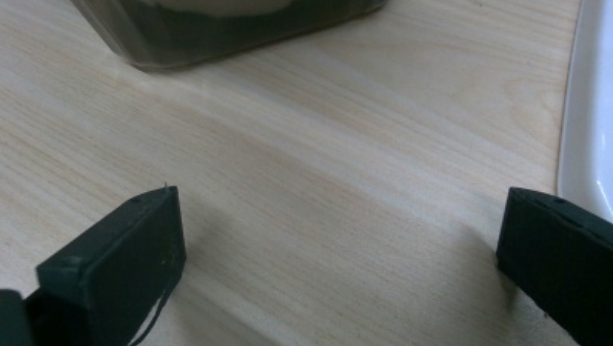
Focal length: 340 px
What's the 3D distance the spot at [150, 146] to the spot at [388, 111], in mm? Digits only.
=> 85
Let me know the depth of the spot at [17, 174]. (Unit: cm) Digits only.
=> 11.2
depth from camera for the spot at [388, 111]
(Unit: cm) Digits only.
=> 12.2
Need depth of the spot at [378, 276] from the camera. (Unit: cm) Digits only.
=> 9.5
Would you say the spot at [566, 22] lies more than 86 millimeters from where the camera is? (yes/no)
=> yes
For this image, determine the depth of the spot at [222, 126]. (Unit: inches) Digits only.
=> 4.7
